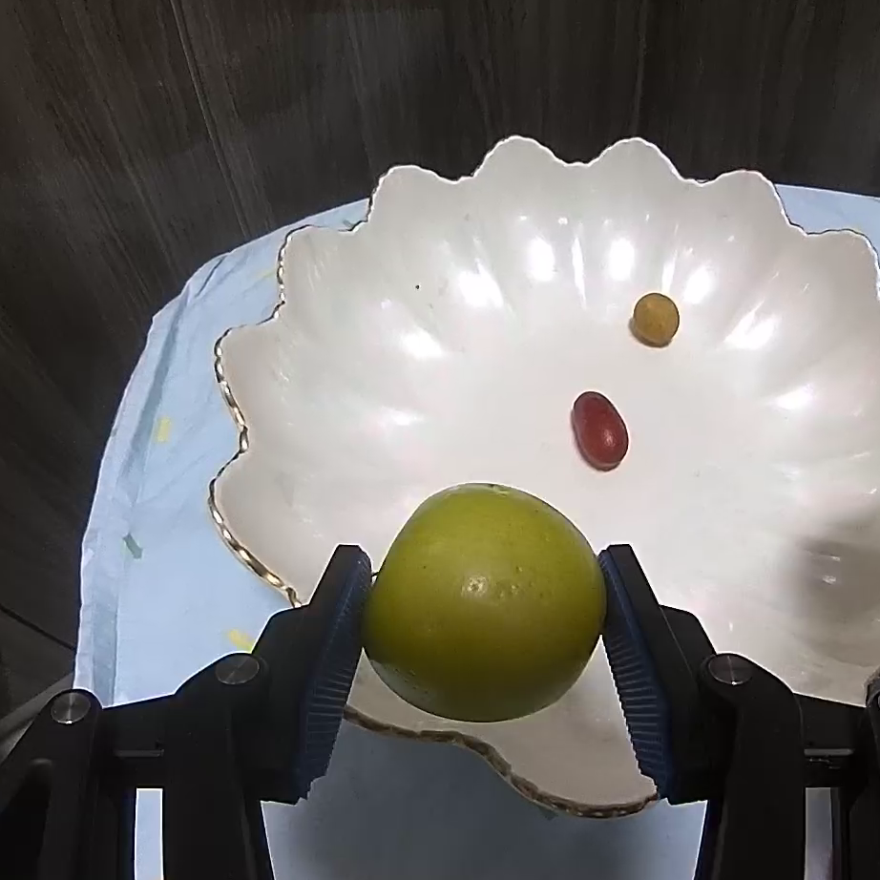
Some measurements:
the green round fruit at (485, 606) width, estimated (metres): 0.040
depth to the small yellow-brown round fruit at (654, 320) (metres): 0.258
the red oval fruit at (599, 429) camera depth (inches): 8.8
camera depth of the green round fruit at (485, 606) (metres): 0.090
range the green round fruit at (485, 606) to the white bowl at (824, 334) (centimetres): 22.7
